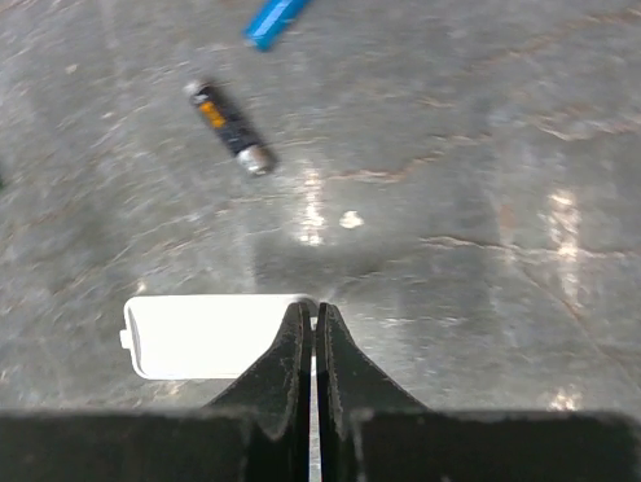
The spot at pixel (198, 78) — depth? 19.8 cm
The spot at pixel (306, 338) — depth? 11.7 cm
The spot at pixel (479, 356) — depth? 17.9 cm
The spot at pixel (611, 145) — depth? 15.8 cm
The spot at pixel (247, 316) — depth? 15.3 cm
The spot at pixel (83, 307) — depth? 23.1 cm
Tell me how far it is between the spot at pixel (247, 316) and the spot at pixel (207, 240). 6.2 cm
